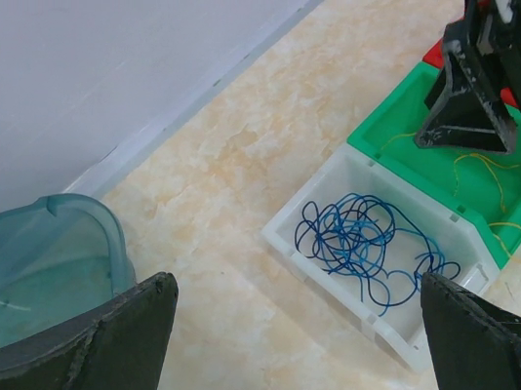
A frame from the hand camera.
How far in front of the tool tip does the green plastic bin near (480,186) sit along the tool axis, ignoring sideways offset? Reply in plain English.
Along where the gripper points, the separation between its tips and the green plastic bin near (480,186) is 0.239 meters.
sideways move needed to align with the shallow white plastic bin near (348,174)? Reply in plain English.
The left-right offset of the shallow white plastic bin near (348,174) with respect to the end effector is 0.050 meters right.
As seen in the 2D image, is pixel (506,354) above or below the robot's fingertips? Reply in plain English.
Pixel (506,354) appears below the robot's fingertips in the 2D image.
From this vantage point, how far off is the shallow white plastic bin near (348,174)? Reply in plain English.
The distance from the camera to the shallow white plastic bin near (348,174) is 0.409 meters.
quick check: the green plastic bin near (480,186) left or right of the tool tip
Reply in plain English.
In the photo, the green plastic bin near (480,186) is found to the right of the gripper.
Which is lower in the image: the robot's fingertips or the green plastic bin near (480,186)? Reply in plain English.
In the image, the robot's fingertips appear lower than the green plastic bin near (480,186).
